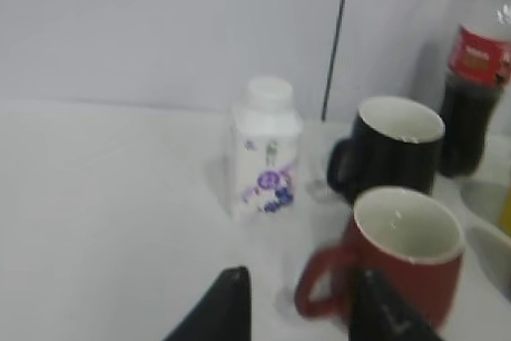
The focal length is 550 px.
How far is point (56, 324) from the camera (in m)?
0.373
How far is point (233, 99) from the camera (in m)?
0.641
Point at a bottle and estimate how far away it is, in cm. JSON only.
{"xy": [487, 47], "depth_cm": 52.4}
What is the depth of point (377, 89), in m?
0.650
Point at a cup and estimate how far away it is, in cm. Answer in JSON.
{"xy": [401, 234], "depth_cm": 42.6}
